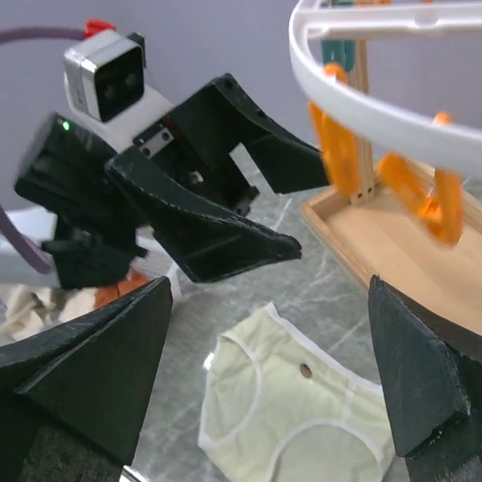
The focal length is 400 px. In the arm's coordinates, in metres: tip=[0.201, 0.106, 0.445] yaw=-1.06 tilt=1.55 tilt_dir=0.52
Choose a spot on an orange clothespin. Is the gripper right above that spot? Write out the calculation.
Orange clothespin: pixel (440, 211)
Spot straight below the gripper: (368, 469)
Error right in the image ≈ 0.073 m
Error up in the image ≈ 0.040 m
Image right, in the arm's axes = (cos(yaw), sin(yaw)) = (cos(-1.06), sin(-1.06)) = (0.489, -0.872)
Image up, in the arm's axes = (-sin(yaw), cos(yaw)) = (0.872, 0.489)
Move = error right × image right + error up × image up = 0.073 × (0.489, -0.872) + 0.040 × (0.872, 0.489) = (0.071, -0.044) m
Target = tip + move = (0.201, 0.106) + (0.071, -0.044) = (0.272, 0.062) m
Length of the move = √(0.071² + (-0.044)²) = 0.084 m
Lined up (within 0.02 m)? 0.084 ≥ 0.02, so no
